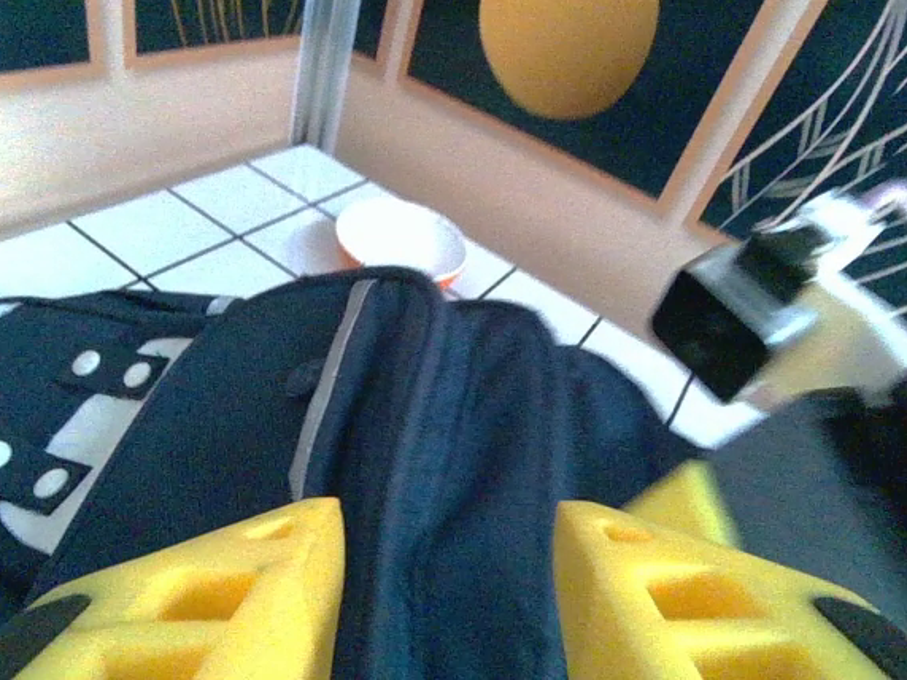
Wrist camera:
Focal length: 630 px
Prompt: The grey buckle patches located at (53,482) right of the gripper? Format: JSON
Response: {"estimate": false}

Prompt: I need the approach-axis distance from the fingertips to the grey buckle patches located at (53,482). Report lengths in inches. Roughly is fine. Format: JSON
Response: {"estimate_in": 6}

